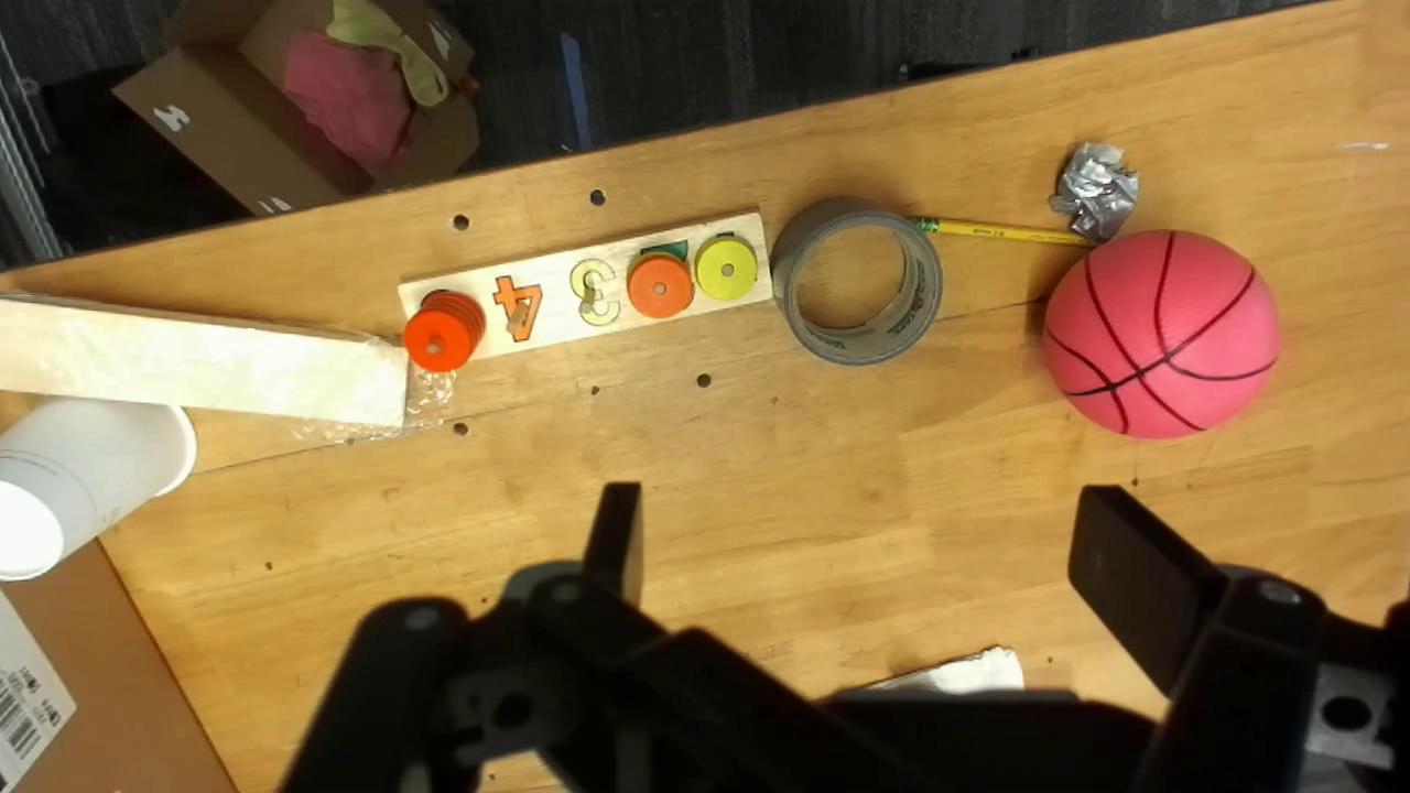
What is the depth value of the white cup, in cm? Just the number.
41.1
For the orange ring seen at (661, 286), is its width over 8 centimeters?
No
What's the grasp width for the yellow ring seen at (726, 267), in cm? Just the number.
3.7
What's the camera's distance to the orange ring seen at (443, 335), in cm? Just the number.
43.0
